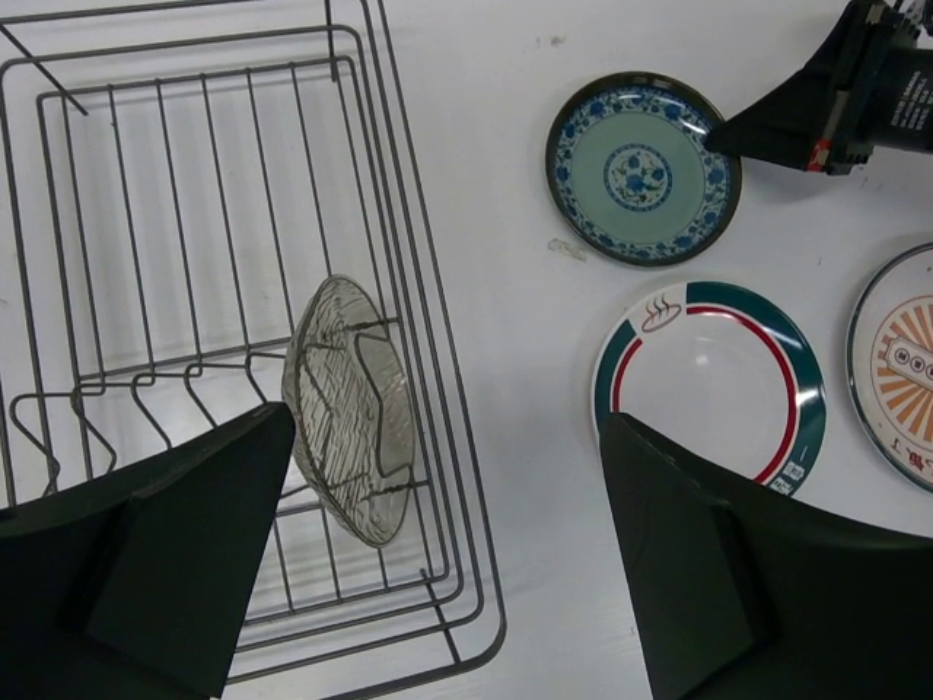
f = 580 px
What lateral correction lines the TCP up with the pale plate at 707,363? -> It's 7.2 in to the right.
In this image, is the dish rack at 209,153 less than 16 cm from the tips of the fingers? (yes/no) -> no
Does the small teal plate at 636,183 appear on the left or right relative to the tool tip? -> Right, that's it.
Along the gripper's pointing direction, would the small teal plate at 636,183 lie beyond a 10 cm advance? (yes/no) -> yes
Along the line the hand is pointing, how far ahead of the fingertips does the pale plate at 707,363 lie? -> 7.2 in forward.
